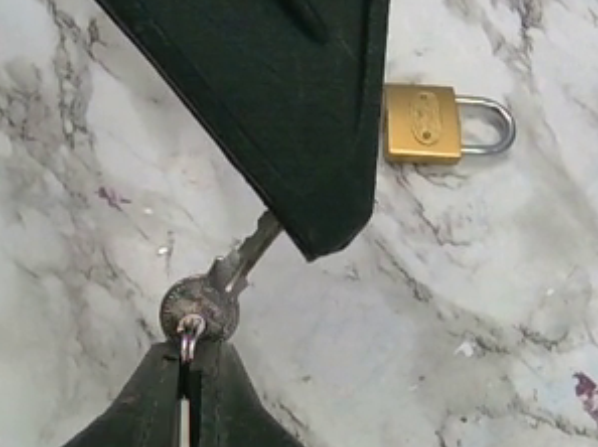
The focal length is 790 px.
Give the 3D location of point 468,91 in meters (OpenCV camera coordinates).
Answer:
(0.076, -0.059, 0.369)

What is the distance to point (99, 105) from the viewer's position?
1.124ft

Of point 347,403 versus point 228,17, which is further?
point 347,403

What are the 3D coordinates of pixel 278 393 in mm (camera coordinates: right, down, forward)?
(-8, 63, 291)

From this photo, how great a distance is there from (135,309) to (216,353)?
0.17 m

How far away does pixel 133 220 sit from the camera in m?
0.32

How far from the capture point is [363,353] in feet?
0.99

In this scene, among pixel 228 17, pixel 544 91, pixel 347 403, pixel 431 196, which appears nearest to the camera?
pixel 228 17

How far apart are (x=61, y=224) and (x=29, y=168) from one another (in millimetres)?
31

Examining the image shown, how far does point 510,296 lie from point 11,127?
0.720ft

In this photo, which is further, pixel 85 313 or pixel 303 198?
pixel 85 313

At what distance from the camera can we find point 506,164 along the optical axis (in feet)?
1.15

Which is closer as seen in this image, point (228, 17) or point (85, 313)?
point (228, 17)

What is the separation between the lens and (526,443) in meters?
0.29

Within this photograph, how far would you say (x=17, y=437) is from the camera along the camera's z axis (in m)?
0.27

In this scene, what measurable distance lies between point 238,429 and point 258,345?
202 millimetres

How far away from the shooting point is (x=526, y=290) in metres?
0.32

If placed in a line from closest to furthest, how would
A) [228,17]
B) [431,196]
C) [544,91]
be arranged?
[228,17]
[431,196]
[544,91]

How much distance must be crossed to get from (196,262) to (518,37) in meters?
0.19

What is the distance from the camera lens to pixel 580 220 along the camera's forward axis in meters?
0.34

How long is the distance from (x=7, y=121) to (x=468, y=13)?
0.22 meters

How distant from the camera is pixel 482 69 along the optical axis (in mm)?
375

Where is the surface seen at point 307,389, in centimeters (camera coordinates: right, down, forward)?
(0.3, 6.2, 29.3)
